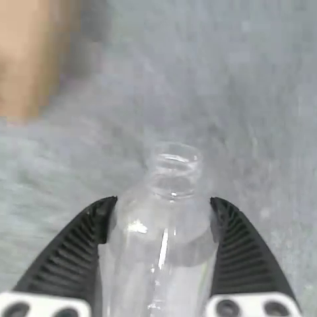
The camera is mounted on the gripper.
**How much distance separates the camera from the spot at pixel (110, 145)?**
21.4cm, roughly.

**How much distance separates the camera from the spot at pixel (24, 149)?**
20.8cm, roughly.

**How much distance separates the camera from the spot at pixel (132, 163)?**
21.7cm, roughly.

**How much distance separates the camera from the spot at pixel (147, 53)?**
20.5cm, roughly.

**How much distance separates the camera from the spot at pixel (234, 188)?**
23.0cm, roughly.

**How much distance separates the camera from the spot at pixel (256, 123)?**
22.2cm, roughly.

